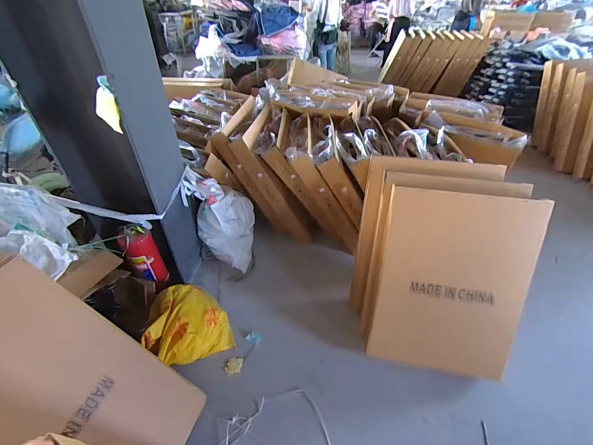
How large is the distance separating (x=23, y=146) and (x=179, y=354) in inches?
59.67

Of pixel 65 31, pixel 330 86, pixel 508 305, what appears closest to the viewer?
pixel 65 31

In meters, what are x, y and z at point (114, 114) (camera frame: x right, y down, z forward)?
(-0.669, -0.394, 1.044)

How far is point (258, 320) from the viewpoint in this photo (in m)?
1.698

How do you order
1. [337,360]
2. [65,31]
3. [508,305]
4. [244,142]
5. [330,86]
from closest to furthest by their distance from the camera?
[65,31] → [508,305] → [337,360] → [244,142] → [330,86]

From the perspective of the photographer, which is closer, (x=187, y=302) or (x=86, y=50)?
(x=86, y=50)

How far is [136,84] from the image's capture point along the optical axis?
1.115 meters

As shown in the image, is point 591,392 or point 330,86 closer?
point 591,392

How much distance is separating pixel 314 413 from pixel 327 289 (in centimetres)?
66.5

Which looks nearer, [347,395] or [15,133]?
[347,395]

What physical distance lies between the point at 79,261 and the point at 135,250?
0.765 feet

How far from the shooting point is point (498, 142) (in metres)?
1.753

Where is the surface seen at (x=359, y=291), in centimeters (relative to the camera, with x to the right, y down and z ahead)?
(33.7, 37.2, 157.9)

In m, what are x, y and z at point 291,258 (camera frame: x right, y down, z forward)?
(-0.035, 0.252, 2.026)

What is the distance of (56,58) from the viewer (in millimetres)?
1099

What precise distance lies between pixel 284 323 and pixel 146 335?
2.379ft

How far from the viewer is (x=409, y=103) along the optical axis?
2.175 m

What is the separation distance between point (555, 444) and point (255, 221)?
183.7 cm

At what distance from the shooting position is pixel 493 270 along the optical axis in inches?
49.41

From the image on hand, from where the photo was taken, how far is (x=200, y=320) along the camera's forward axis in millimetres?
1431

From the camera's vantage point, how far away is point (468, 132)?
1825mm

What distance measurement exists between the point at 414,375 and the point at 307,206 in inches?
42.87

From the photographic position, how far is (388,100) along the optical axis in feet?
7.214
